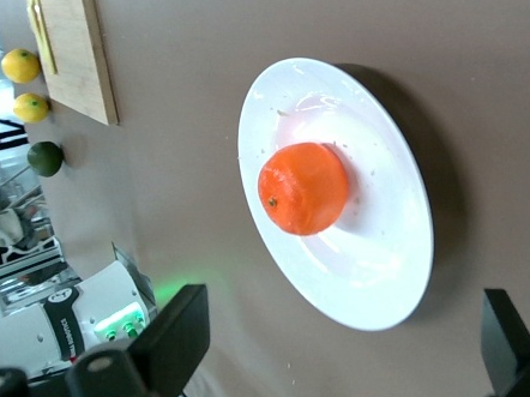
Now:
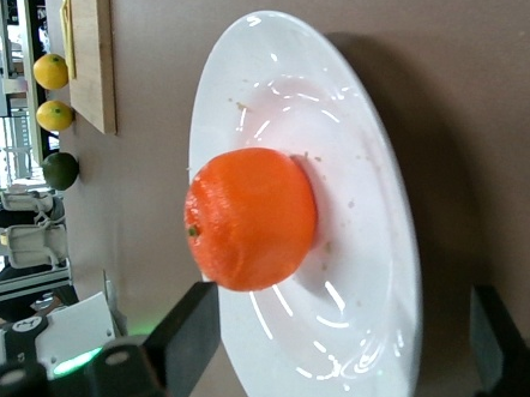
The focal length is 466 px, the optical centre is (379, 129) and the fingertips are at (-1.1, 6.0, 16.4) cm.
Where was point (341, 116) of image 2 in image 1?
[361, 119]
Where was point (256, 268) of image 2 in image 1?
[317, 219]
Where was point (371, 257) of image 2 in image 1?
[390, 205]
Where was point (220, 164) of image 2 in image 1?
[284, 158]
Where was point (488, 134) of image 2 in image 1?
[464, 138]
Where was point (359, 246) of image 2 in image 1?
[380, 198]
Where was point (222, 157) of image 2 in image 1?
[283, 152]
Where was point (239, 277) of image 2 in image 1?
[308, 226]
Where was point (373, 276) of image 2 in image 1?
[392, 216]
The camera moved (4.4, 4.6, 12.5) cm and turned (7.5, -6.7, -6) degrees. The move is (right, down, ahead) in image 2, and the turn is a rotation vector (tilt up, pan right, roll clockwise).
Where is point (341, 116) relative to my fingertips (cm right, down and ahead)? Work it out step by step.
In image 1: (361, 119)
Lens distortion: small
Corrected for the turn = (361, 119) rotated by (-7.5, 6.7, 6) degrees = (414, 181)
Shift in x = 414 - 341 = 73 px
Pixels from centre = 414 - 379 = 35 px
Depth = (focal length · move right - pixels from centre · move ahead) / shift = (466 · 4.4 - 35 · 12.5) / 73 = (2050.4 - 437.5) / 73 = 1612.9 / 73 = 22.1 cm
Right of the camera = (x - centre x) · depth / focal length = (341 - 379) · 22.1 / 466 = -1.8 cm
Down from the camera = (y - centre y) · depth / focal length = (116 - 129) · 22.1 / 466 = -0.6 cm
Offset = (right, down, depth) - fingertips = (-1.8, -0.6, 22.1) - (-1.1, 6.0, 16.4) = (-0.7, -6.6, 5.7) cm
Between the fingers? no
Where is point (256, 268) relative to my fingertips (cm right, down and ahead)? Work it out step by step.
In image 1: (317, 219)
Lens distortion: small
Corrected for the turn = (317, 219) rotated by (-7.5, 6.7, 6) degrees = (358, 279)
Shift in x = 358 - 256 = 102 px
Pixels from centre = 358 - 379 = -21 px
Depth = (focal length · move right - pixels from centre · move ahead) / shift = (466 · 4.4 - (-21) · 12.5) / 102 = (2050.4 - (-262.5)) / 102 = 2312.9 / 102 = 22.7 cm
Right of the camera = (x - centre x) · depth / focal length = (256 - 379) · 22.7 / 466 = -6.0 cm
Down from the camera = (y - centre y) · depth / focal length = (268 - 129) · 22.7 / 466 = 6.8 cm
Offset = (right, down, depth) - fingertips = (-6.0, 6.8, 22.7) - (-1.1, 6.0, 16.4) = (-4.9, 0.8, 6.3) cm
Between the fingers? no
